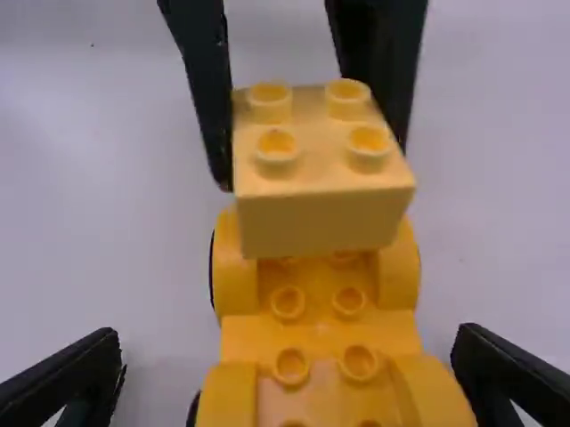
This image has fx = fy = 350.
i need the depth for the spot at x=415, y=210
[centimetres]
15
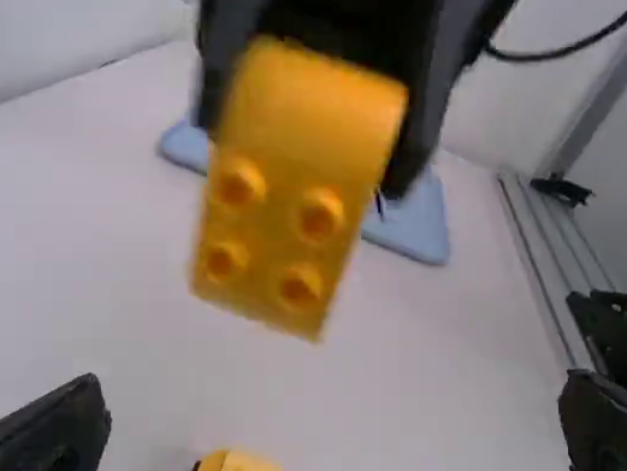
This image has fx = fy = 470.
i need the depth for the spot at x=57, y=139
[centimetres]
51
